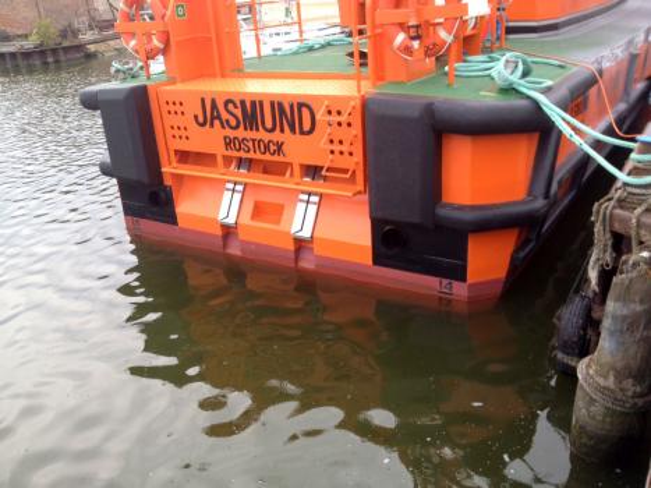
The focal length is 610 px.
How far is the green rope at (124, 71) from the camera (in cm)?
584.0
